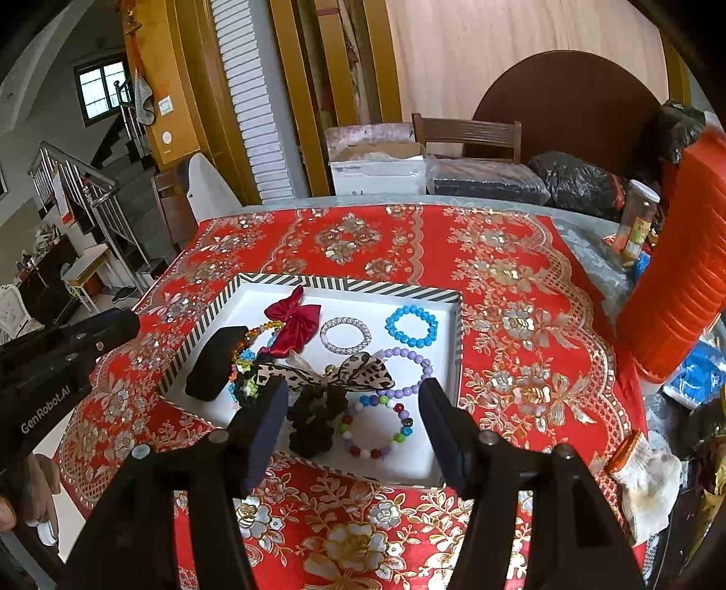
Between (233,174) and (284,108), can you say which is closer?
(284,108)

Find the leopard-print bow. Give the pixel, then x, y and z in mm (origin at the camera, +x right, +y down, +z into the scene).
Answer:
[350,372], at (-1, 64, 281)

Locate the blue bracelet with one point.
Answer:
[412, 326]

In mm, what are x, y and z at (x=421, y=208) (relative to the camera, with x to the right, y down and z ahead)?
(148, -214, 542)

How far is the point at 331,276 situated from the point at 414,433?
27.1cm

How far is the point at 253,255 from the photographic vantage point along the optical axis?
0.518 metres

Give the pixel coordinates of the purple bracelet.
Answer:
[411, 372]

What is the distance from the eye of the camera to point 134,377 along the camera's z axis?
0.335m

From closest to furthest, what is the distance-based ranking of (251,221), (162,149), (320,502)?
(320,502) → (251,221) → (162,149)

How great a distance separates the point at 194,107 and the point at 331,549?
140.4 cm

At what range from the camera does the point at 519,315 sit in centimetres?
32.1

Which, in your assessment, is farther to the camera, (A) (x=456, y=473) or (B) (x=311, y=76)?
(B) (x=311, y=76)

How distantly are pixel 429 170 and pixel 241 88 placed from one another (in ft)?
2.935

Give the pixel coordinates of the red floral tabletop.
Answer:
[522, 282]

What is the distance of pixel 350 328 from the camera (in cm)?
34.6

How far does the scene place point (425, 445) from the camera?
0.231 metres

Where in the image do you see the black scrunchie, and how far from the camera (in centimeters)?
(316, 420), 25.4 centimeters

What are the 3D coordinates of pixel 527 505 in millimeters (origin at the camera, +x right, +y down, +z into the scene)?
(160, 176, 166)

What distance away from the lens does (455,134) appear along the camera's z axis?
75.2cm

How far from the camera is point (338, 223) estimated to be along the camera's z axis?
1.822 ft

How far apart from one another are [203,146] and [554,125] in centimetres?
146.7

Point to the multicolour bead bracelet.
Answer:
(379,427)

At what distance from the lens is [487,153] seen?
0.862 meters
